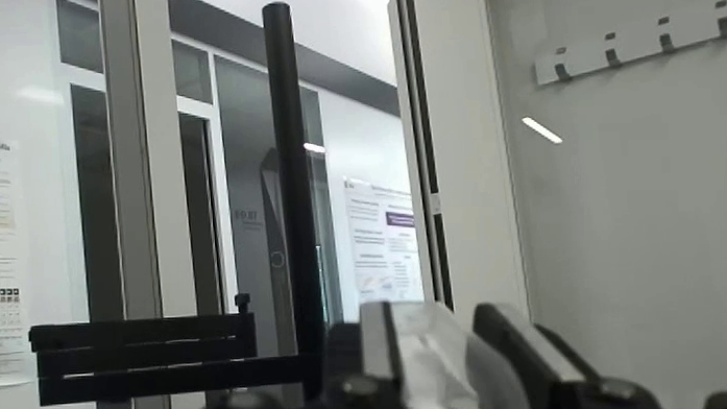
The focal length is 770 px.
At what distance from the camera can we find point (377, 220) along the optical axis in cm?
482.0

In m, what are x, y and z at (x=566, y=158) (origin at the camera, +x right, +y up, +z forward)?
(0.541, 0.121, 2.135)

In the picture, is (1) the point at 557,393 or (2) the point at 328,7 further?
(2) the point at 328,7

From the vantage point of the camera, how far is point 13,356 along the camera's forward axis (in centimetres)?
248.4

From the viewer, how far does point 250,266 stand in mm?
3980

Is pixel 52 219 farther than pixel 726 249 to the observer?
Yes

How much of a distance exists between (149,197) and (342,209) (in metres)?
2.525

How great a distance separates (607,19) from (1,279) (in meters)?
2.039

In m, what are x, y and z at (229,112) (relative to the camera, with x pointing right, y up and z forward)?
(-0.713, 0.489, 4.070)

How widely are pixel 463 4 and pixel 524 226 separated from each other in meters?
0.666

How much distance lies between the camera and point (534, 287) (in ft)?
7.048

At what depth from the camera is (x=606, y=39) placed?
2.096m

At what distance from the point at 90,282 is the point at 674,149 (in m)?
2.016

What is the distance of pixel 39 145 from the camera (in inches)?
107.31

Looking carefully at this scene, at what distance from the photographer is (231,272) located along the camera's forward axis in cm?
384.2

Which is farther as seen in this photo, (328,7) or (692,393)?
(328,7)

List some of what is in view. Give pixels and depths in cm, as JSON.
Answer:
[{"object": "door", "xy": [671, 171], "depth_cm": 195.9}]

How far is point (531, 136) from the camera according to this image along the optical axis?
219.9 centimetres
